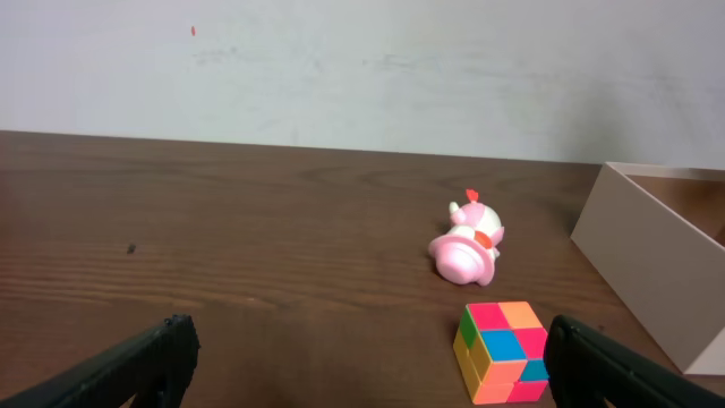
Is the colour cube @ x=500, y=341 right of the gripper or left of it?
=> right
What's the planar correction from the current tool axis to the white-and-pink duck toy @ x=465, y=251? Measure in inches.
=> right: 3.6 inches and down: 4.5 inches
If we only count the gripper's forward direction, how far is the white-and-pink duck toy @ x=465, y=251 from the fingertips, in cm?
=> 21.6 centimetres
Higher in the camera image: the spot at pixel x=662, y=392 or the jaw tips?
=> the jaw tips
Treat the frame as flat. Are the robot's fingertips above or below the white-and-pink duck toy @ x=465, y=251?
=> below
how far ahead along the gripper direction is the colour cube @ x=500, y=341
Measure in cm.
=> 10.9 centimetres
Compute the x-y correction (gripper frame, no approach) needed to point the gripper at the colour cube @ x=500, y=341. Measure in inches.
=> right: 3.6 inches and down: 4.6 inches
